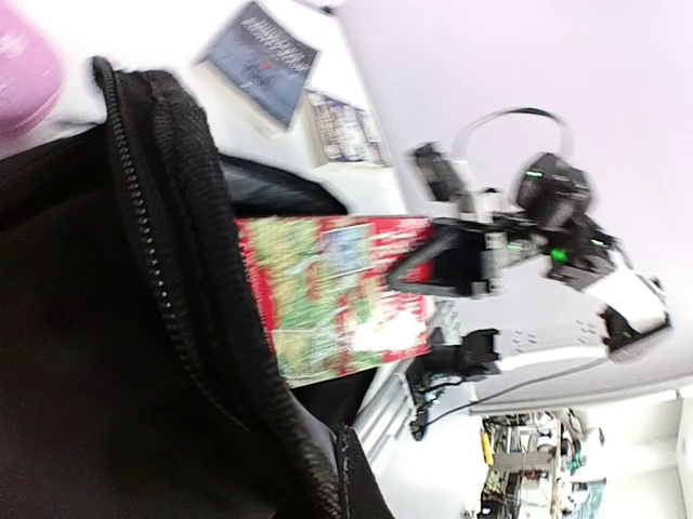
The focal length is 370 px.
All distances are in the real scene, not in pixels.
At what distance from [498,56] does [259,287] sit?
2.186 feet

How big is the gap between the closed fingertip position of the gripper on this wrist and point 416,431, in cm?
59.0

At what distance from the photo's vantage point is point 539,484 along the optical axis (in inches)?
97.29

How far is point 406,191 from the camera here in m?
0.792

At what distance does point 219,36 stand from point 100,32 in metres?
0.164

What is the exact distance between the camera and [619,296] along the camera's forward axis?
0.366m

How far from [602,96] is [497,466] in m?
3.152

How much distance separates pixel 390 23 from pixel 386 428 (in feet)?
2.643

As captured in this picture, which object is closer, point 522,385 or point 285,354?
point 285,354

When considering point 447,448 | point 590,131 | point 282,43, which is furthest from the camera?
point 447,448

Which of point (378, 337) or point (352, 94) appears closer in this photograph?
point (378, 337)

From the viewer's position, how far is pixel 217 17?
421 mm

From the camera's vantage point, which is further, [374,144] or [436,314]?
[436,314]

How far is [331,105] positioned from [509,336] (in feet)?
1.627

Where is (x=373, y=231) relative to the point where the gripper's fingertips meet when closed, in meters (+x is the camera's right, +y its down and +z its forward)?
(0.030, -0.069, 0.215)

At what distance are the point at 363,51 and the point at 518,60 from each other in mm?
345

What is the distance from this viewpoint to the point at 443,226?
0.324 meters

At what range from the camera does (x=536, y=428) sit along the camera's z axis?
110.31 inches

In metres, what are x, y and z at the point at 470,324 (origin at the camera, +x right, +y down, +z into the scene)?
(0.315, 0.171, 0.824)

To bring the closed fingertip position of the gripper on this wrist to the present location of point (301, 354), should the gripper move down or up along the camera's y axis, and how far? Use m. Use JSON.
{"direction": "down", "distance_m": 0.027}

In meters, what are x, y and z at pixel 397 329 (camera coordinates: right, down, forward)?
(0.054, 0.068, 0.322)

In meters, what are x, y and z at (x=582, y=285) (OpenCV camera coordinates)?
(0.265, 0.036, 0.339)

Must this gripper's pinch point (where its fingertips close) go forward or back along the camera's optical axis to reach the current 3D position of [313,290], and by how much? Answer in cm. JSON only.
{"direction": "forward", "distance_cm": 19.6}

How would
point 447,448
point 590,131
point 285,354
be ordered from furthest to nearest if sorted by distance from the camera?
1. point 447,448
2. point 590,131
3. point 285,354

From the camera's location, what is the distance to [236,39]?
1.387ft

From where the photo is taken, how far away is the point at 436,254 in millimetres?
324

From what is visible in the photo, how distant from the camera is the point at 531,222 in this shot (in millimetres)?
322
